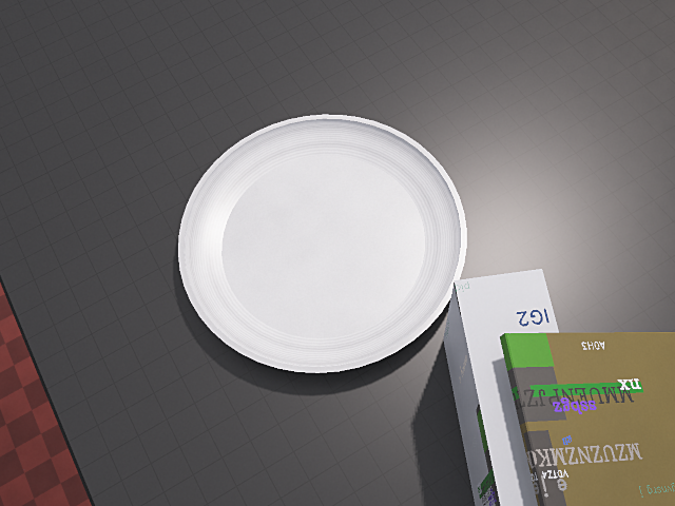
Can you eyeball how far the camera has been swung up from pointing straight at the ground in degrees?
26°

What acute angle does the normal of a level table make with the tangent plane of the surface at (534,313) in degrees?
90°

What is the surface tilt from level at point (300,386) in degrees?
0°

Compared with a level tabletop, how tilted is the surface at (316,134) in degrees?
26°

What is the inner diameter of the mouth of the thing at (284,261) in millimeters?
141 mm

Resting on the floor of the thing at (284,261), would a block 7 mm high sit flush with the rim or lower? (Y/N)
Y

